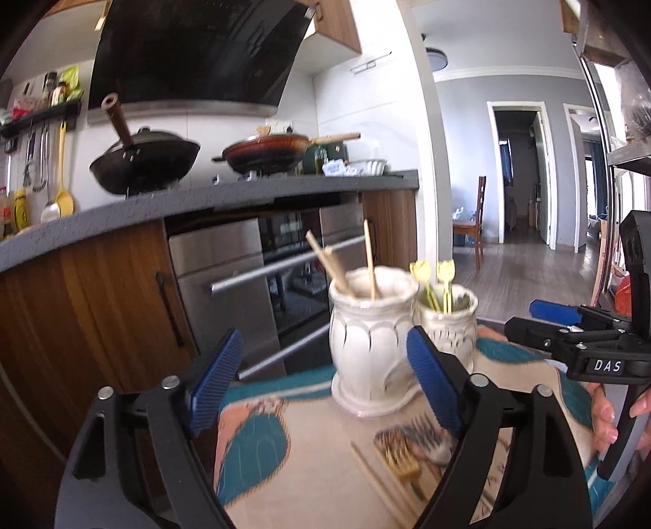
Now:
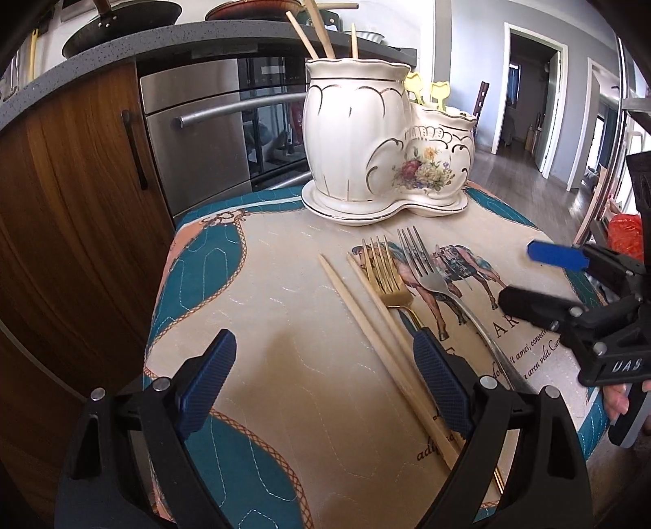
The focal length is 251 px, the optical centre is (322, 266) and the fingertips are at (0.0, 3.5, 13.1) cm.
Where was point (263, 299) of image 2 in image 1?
[307, 481]
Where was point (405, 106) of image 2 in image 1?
[415, 320]
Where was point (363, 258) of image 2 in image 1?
[384, 444]
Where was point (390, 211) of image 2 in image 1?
[405, 401]
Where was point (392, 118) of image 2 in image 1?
[404, 344]
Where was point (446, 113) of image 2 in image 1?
[450, 317]
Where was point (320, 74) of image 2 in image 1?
[343, 308]
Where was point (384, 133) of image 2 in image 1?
[398, 357]
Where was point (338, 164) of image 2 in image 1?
[362, 380]
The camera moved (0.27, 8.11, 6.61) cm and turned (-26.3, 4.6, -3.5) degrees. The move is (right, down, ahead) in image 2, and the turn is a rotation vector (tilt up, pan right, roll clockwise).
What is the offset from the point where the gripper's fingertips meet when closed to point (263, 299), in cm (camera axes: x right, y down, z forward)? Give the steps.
Same point in image 1: (307, 481)
Lens distortion: too large to triangulate
Depth ≈ 17.1 cm
Right of the camera ≈ -4.2 cm
Down from the camera ≈ 2.3 cm
From the fingertips = (right, down, depth) - fingertips = (-4.2, 2.3, 17.1) - (0.0, 3.5, 13.1) = (-4.2, -1.2, 4.0) cm
If I closed now, would that point be between the fingertips? no
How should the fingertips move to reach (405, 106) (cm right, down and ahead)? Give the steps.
Same point in image 1: (415, 320)
Lens distortion: too large to triangulate
Depth ≈ 16.0 cm
Right of the camera ≈ 6.5 cm
Down from the camera ≈ -12.6 cm
From the fingertips = (right, down, depth) - fingertips = (6.5, -12.6, 16.0) - (0.0, 3.5, 13.1) = (6.5, -16.1, 2.9) cm
If I closed now, would that point be between the fingertips? no
